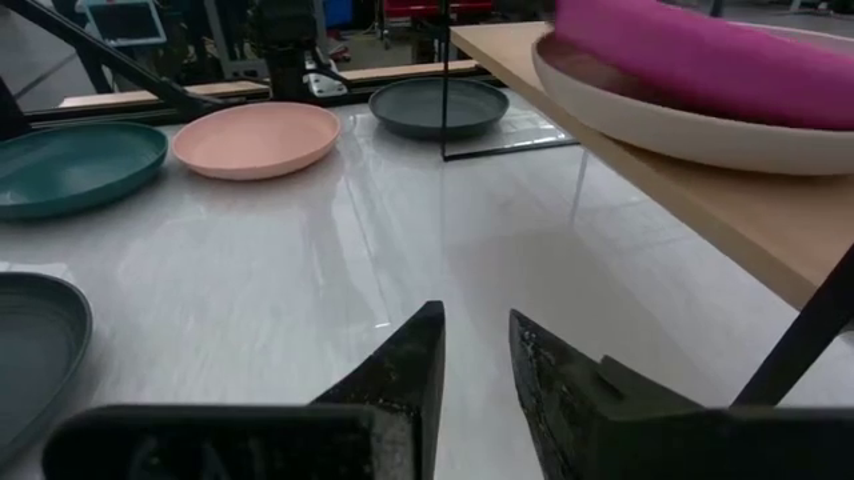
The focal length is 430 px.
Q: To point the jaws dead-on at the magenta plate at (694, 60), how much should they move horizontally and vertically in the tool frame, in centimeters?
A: It's 9.6cm right and 6.4cm up.
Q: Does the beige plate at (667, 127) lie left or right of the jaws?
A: Right, as far as I can tell.
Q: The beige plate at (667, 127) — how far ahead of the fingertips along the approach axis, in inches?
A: The beige plate at (667, 127): 2.8in.
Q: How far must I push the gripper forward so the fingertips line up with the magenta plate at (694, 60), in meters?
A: About 0.089m.
